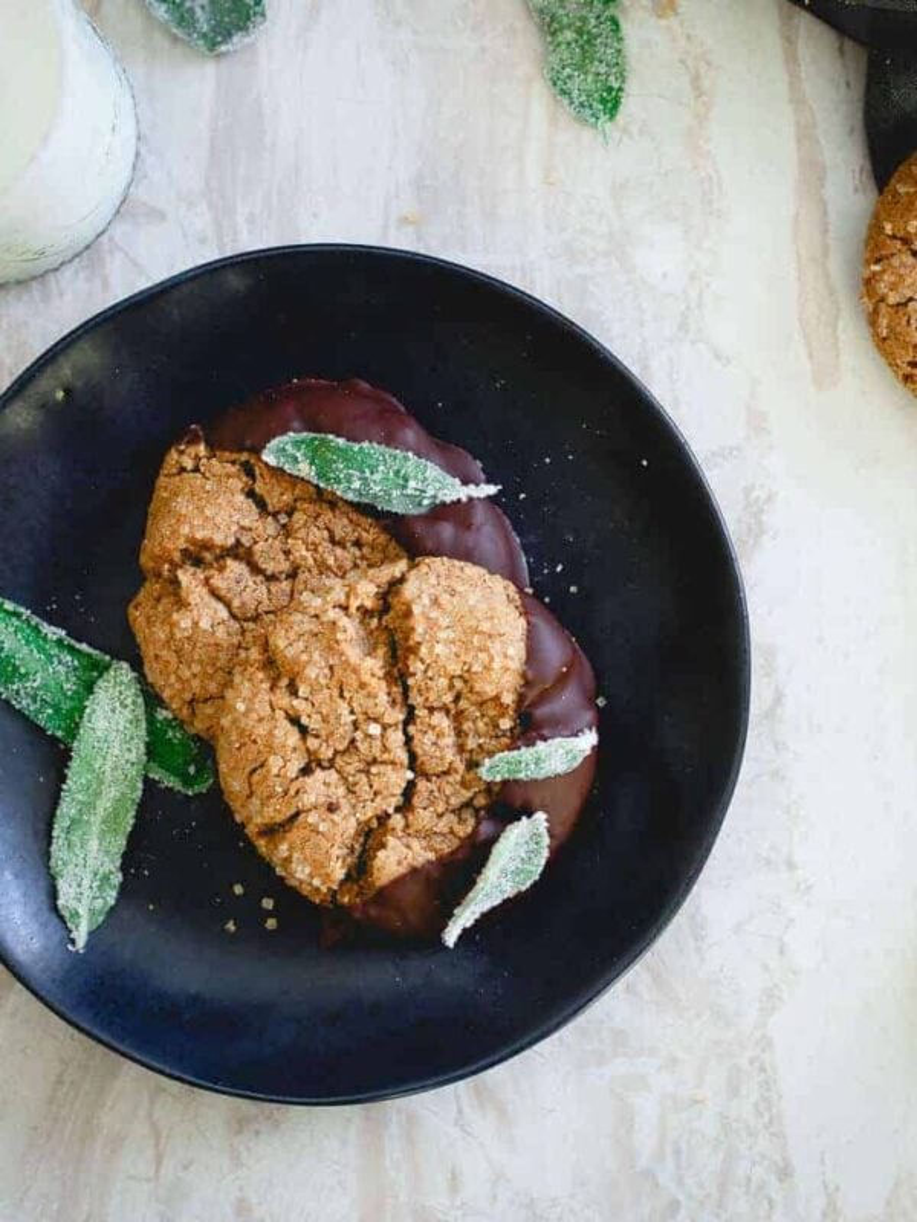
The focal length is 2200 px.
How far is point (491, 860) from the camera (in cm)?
42.4
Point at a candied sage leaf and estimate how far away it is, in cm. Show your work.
Pixel: (100, 802)
Opposite edges: (75, 949), (124, 665)
Span in pixels = √((124 − 75)² + (949 − 665)²) = 288 px
Actual span ≈ 5.7 cm
Depth = focal length × actual span / span in pixels = 2200 × 5.7 / 288 = 43.5 cm
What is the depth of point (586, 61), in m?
0.459
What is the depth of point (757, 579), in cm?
46.2
